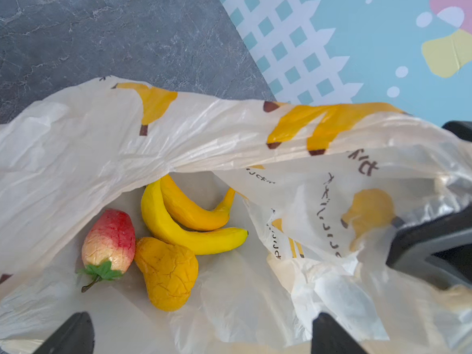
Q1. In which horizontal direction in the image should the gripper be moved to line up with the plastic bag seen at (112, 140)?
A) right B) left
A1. B

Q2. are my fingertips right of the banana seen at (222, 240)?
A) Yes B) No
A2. B

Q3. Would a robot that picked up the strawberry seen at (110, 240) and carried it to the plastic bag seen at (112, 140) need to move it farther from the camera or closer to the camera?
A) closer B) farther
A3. A

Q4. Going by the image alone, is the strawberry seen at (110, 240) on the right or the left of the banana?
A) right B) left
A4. B

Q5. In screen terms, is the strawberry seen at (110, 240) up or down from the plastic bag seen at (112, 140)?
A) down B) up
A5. A

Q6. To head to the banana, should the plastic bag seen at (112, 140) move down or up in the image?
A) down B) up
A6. A

